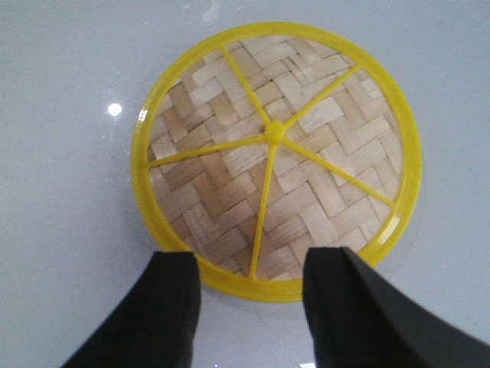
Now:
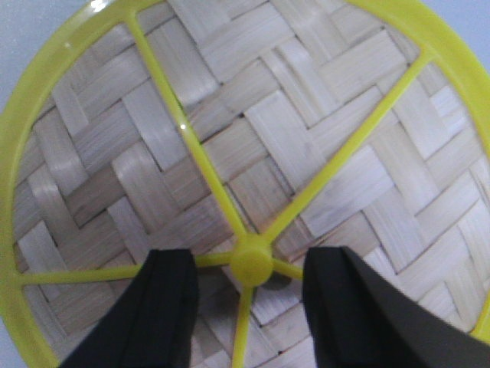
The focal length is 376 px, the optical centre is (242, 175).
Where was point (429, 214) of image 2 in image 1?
[363, 130]
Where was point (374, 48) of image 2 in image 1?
[333, 60]
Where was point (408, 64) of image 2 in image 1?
[349, 68]
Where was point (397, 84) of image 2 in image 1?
[345, 74]
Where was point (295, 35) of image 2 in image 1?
[297, 53]
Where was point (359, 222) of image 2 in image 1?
[326, 128]
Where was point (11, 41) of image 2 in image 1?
[156, 62]
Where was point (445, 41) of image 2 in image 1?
[368, 60]
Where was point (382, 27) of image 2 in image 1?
[337, 53]
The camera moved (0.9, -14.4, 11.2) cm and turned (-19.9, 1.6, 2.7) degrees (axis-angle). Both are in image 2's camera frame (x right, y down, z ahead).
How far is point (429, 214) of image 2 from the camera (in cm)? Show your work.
In image 1: (363, 130)
Lens distortion: small
With the camera's turn undone = (363, 130) rotated by (19.9, -1.6, -2.7) degrees = (359, -20)
Disparity in y = -20 - 214 = -234 px
Pixels from centre = -20 - 175 = -195 px
Depth = (focal length * move down - pixels from centre * move ahead) / disparity = (376 * (-14.4) - (-195) * 11.2) / (-234) = (-5414.4 - (-2184)) / (-234) = -3230.4 / (-234) = 13.8 cm
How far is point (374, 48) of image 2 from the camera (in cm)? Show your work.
In image 1: (333, 60)
Lens distortion: small
With the camera's turn undone = (333, 60) rotated by (19.9, -1.6, -2.7) degrees = (329, -111)
Disparity in y = -111 - 48 = -159 px
Pixels from centre = -111 - 175 = -286 px
Depth = (focal length * move down - pixels from centre * move ahead) / disparity = (376 * (-14.4) - (-286) * 11.2) / (-159) = (-5414.4 - (-3203.2)) / (-159) = -2211.2 / (-159) = 13.9 cm
